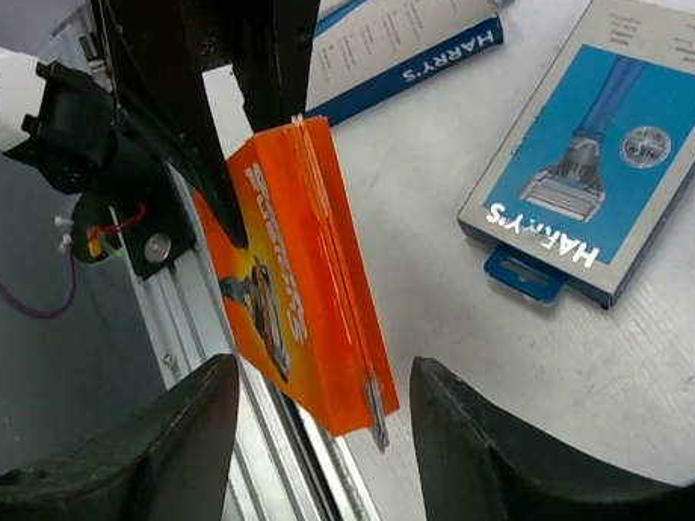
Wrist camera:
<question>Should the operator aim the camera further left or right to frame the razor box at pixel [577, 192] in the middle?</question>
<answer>right</answer>
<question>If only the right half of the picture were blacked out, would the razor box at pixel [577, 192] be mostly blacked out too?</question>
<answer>yes</answer>
